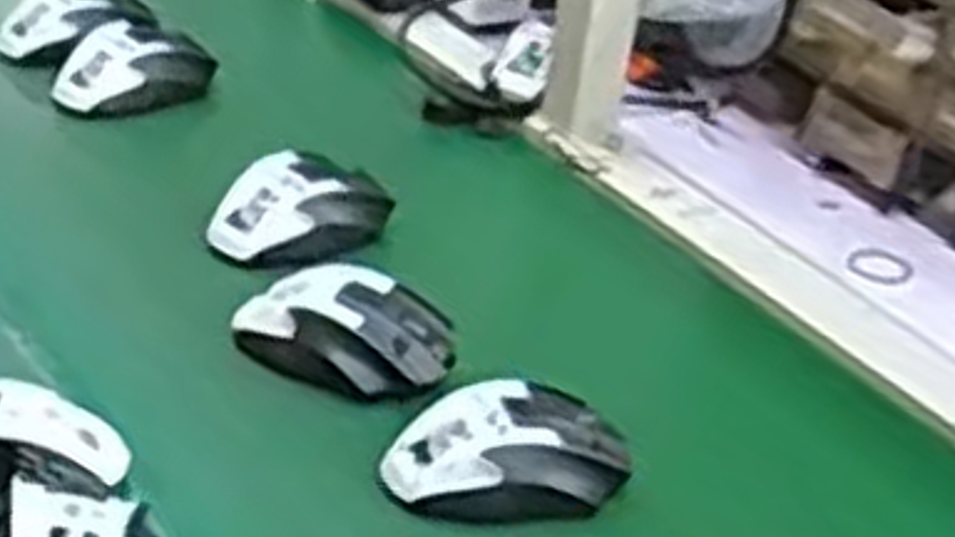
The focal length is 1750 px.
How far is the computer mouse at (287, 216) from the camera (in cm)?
102.2
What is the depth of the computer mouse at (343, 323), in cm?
91.4
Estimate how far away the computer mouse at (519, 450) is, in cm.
83.1
